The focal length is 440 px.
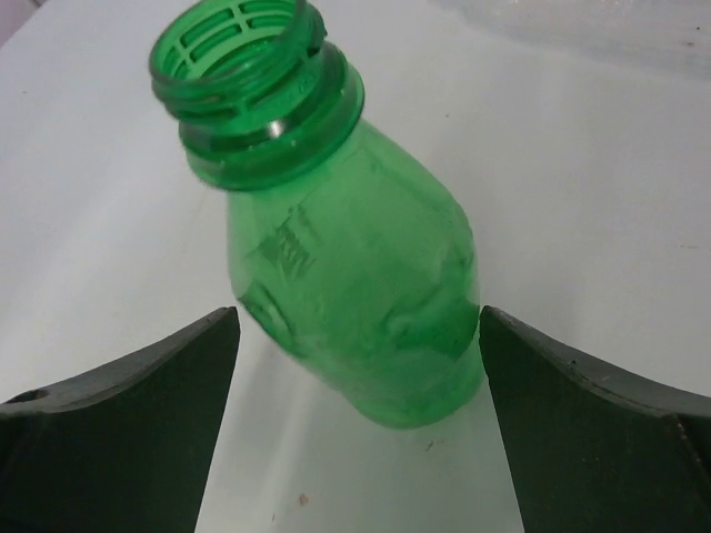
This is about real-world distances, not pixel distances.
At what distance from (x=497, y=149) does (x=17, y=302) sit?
0.326 meters

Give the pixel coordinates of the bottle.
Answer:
(344, 255)

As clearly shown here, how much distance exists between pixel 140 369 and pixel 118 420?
16mm

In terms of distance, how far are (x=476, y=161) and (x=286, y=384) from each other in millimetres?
156

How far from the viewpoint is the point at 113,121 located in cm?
37.7

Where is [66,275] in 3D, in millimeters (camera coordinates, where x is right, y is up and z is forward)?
(-200, -5, 291)

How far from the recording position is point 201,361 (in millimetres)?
116

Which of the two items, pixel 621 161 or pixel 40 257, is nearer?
pixel 621 161

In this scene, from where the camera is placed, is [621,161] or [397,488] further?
[621,161]

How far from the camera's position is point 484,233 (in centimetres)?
21.8

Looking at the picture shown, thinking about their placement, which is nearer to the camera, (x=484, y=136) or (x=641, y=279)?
(x=641, y=279)

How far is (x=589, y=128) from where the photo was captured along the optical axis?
0.760 ft

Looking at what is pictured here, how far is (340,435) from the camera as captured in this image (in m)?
0.187

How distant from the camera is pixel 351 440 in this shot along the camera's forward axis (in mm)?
185

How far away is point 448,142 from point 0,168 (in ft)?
1.325

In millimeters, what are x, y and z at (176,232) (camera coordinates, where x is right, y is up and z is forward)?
(-120, 24, 282)

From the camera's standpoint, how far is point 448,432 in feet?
0.577

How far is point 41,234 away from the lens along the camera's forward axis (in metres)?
0.323
